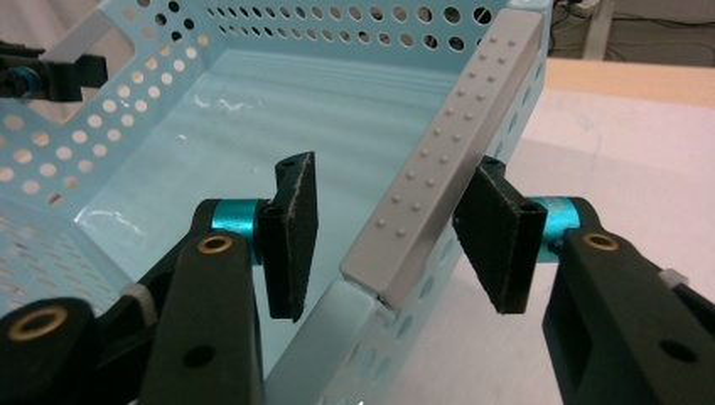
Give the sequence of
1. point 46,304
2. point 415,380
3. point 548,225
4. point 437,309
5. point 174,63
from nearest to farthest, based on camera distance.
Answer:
point 46,304 < point 548,225 < point 415,380 < point 437,309 < point 174,63

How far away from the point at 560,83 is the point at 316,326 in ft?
1.139

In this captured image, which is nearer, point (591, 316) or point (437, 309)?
point (591, 316)

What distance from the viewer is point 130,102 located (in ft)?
0.917

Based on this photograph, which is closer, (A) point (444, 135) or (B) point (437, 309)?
(A) point (444, 135)

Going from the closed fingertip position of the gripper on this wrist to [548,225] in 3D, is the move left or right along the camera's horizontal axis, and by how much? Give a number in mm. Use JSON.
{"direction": "right", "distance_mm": 34}

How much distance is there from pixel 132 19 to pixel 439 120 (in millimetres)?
286

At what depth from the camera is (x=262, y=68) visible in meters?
0.304

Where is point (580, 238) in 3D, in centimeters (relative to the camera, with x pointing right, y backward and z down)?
(4.5, -7.4, 0.7)

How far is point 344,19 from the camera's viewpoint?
24.5 cm

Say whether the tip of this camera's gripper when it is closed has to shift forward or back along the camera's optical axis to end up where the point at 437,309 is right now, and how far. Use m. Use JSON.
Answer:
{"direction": "forward", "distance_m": 0.099}

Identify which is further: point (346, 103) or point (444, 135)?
point (346, 103)

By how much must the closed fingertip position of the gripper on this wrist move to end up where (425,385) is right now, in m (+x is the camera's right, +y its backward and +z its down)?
(0.026, -0.075, 0.088)

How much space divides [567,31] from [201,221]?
6.087 feet

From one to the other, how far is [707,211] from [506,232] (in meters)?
0.214

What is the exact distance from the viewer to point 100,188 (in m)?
0.276

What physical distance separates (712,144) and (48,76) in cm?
42.0

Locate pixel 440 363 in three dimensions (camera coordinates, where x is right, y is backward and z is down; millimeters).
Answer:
(44, -192, 85)

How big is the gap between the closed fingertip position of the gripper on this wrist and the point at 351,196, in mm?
91

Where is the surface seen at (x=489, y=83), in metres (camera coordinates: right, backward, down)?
(0.037, -0.101, -0.033)

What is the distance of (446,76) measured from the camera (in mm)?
225

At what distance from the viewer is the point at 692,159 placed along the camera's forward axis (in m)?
0.236

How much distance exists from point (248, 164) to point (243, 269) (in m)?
0.195

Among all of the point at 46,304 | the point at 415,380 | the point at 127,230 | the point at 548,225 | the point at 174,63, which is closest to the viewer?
the point at 46,304

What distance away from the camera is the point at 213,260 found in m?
0.067

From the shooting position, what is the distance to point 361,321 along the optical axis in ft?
0.260

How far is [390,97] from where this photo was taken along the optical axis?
0.235 meters
